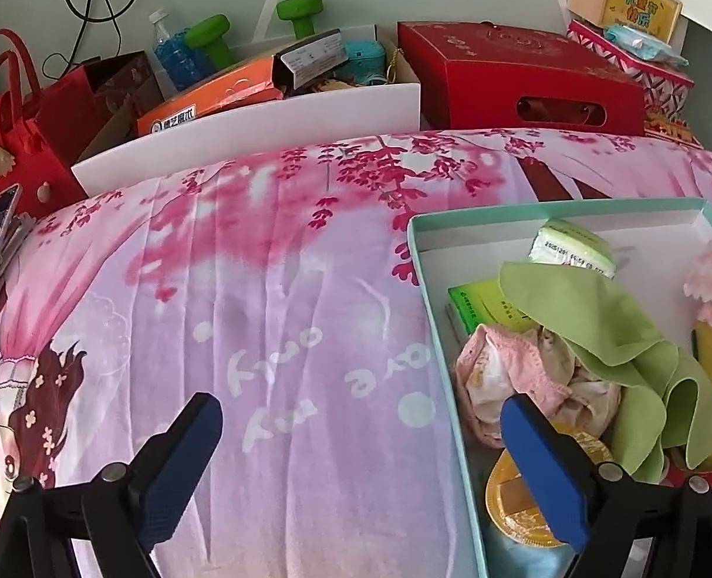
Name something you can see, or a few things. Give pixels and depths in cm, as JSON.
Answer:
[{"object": "red gift box", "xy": [519, 76], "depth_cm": 34.4}, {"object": "green cloth", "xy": [607, 328], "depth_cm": 11.5}, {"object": "pink printed bedspread", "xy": [273, 305], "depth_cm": 21.5}, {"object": "tissue pack", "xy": [572, 246], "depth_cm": 16.0}, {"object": "crumpled pink fabric", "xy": [513, 375], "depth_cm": 13.4}, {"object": "teal-rimmed tray", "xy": [554, 208], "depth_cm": 21.0}]

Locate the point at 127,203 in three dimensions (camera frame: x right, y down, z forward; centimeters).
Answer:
(-22.6, -8.5, 29.9)

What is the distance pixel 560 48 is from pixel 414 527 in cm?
63.0

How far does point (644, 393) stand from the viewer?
0.322 feet

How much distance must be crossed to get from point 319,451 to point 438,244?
14.1 cm

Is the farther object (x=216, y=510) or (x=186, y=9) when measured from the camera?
(x=186, y=9)

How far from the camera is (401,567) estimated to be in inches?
4.85

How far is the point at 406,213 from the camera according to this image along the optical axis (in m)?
0.25

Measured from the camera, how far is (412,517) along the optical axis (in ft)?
0.45

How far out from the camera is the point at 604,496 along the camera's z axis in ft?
0.18

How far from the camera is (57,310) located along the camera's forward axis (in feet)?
0.75

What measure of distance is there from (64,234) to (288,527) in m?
0.36

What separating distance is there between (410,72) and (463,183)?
0.17 m

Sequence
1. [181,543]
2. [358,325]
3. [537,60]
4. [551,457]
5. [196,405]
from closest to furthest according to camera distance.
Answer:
[551,457] → [196,405] → [181,543] → [358,325] → [537,60]

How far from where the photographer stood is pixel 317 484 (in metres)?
0.15

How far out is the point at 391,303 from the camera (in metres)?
0.21

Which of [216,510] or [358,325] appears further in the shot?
[358,325]

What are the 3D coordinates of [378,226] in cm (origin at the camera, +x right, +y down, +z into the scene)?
(1.5, -4.3, 24.5)
